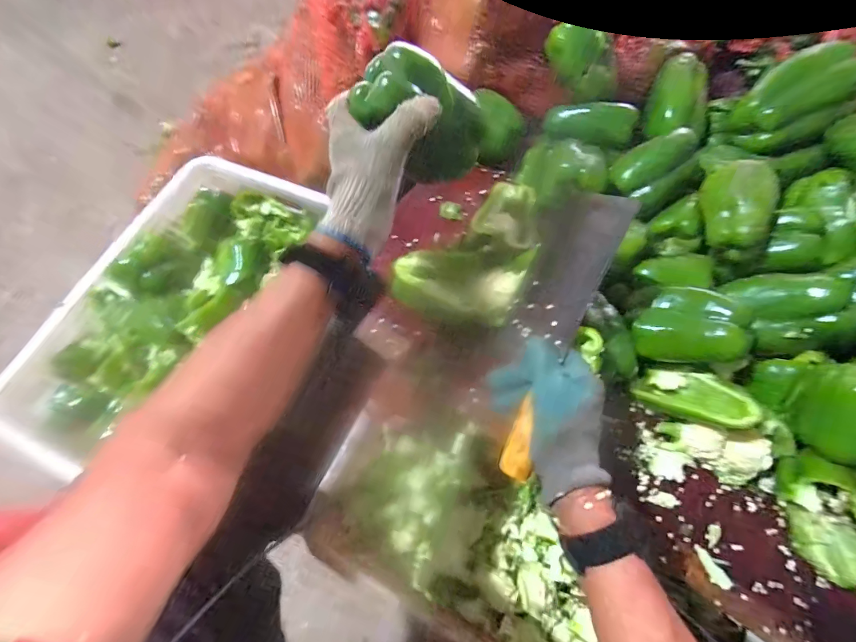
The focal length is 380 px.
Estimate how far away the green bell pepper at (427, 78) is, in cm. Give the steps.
Endpoints: (370, 60), (470, 170)
Real size ~ 13.4 cm
Size in the image = sqrt((470 - 370)**2 + (170 - 60)**2) = 149 px
Distance from the camera = focal length * real size / size in the image = 380 * 13.4 / 149 = 34.2 cm
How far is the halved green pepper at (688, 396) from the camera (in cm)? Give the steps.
Endpoints: (631, 383), (764, 413)
Real size ~ 13.7 cm
Size in the image = sqrt((764 - 631)**2 + (413 - 383)**2) = 136 px
Distance from the camera = focal length * real size / size in the image = 380 * 13.7 / 136 = 38.3 cm
